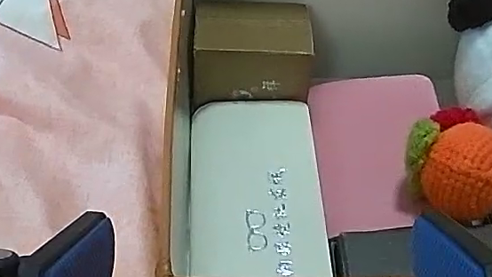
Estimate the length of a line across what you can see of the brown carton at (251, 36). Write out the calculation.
Actual size ~ 5.0 cm
Edges: (251, 1), (253, 99)
Apparent size = sqrt((253 - 251)**2 + (99 - 1)**2) = 98 px
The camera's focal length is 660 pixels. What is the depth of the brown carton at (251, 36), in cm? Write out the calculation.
Distance = focal length * actual size / apparent size = 660 * 5.0 / 98 = 33.7 cm
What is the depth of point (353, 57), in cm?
37.5
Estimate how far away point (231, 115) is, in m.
0.319
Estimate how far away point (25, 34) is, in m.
0.347
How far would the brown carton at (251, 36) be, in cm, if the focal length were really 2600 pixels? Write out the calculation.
Distance = focal length * actual size / apparent size = 2600 * 5.0 / 98 = 132.7 cm
